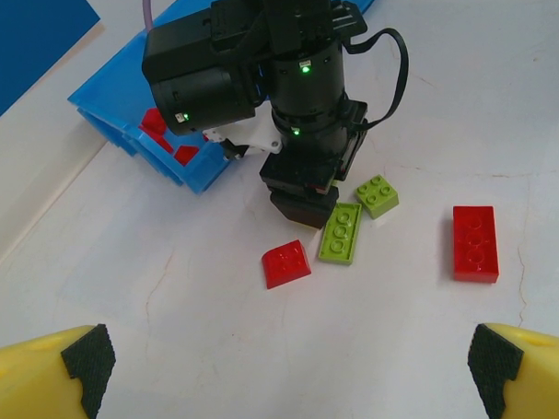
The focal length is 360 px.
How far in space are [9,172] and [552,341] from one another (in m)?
0.670

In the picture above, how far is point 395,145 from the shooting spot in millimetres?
404

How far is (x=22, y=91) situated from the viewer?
21.02 inches

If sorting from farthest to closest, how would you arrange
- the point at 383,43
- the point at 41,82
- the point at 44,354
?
the point at 41,82 > the point at 383,43 > the point at 44,354

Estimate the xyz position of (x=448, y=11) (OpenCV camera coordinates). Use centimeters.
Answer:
(23.5, -27.5, 49.5)

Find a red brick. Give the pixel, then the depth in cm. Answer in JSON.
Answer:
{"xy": [474, 243], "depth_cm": 29.9}

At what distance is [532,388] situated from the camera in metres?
0.071

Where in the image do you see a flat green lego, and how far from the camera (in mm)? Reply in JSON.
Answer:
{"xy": [340, 232], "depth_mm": 360}

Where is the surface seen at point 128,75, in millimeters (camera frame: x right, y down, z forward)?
(-224, -198, 534)

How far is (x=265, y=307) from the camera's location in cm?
35.6

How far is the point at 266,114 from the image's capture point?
11.49 inches

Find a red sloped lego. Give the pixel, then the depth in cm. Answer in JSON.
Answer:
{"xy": [286, 262], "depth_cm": 35.6}

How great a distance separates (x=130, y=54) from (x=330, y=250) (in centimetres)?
41.6

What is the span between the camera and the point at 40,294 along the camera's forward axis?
0.480 m

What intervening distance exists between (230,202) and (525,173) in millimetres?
313

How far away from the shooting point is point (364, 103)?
322 mm

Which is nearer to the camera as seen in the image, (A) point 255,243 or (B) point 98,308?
(A) point 255,243

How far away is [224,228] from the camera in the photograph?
428 millimetres

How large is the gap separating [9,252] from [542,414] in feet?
2.230

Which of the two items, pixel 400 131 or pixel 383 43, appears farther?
pixel 383 43

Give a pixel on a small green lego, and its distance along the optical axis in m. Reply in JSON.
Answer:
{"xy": [378, 195], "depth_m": 0.358}
